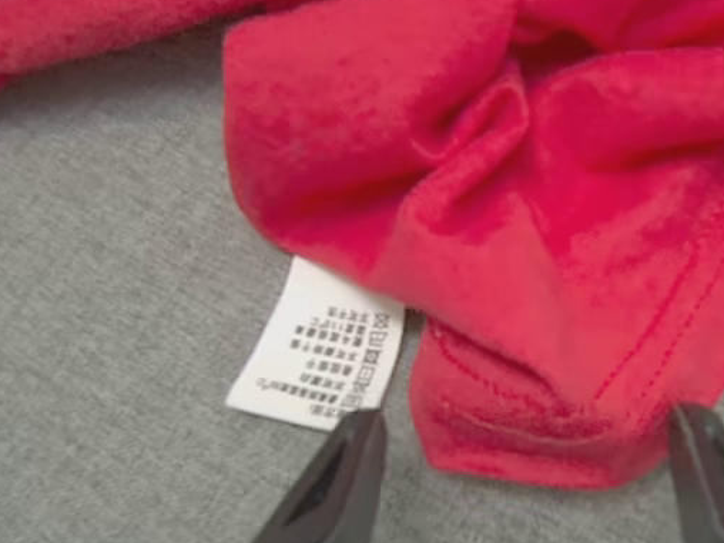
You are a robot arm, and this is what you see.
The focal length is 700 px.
closest to cam between point (680, 123) and point (358, 496)?
Answer:
Point (358, 496)
Estimate the camera's range to point (365, 140).
Answer:
About 0.117 m
Of the two, point (84, 277) and point (505, 288), which one is farther back?
Answer:
Point (84, 277)
How far does the camera sit from point (489, 221)?
Answer:
About 0.113 m
Find the distance between point (376, 361) and the camera.
Answer:
About 0.118 m
